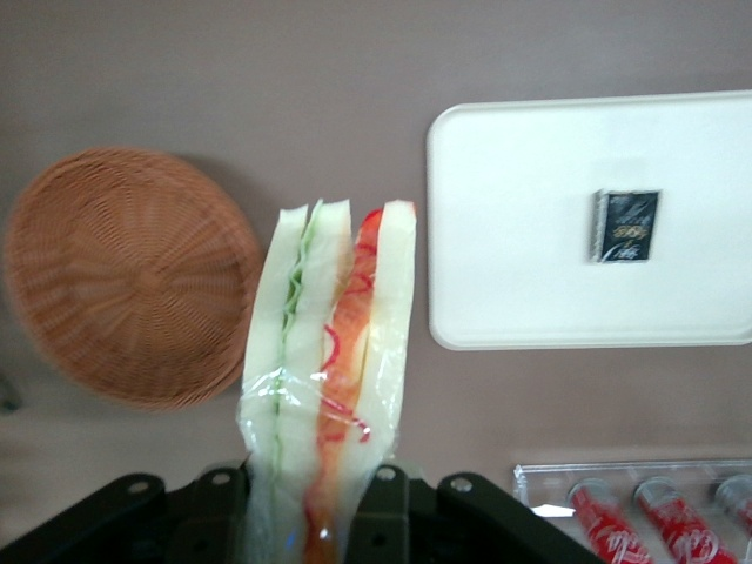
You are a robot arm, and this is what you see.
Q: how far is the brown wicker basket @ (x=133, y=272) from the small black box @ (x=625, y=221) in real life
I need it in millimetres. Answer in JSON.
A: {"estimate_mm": 545}
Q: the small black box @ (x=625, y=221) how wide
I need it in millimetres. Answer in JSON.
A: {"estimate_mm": 57}
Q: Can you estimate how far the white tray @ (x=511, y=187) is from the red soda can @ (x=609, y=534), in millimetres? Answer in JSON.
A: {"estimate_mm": 400}
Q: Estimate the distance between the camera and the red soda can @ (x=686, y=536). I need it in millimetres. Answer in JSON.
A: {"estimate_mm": 501}
